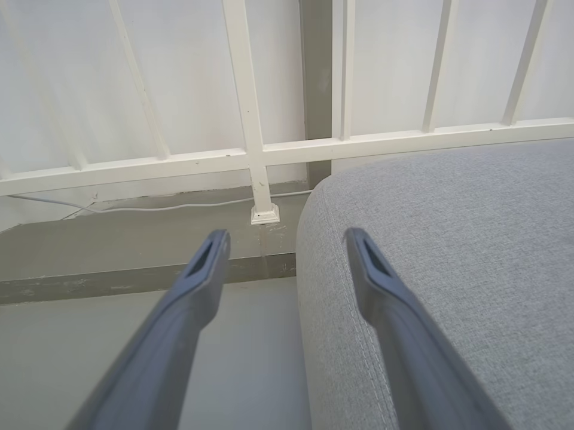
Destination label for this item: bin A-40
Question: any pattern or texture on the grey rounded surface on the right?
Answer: It has a fine, speckled grey weave with no larger pattern.

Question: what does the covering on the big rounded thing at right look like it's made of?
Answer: Woven fabric

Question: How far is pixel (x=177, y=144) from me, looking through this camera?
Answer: I'd estimate 33.9 in.

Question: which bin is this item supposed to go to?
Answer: It should go to bin A-40.

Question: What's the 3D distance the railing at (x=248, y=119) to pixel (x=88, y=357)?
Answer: approx 22.1 in

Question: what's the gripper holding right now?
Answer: Nothing, the jaws are open and empty

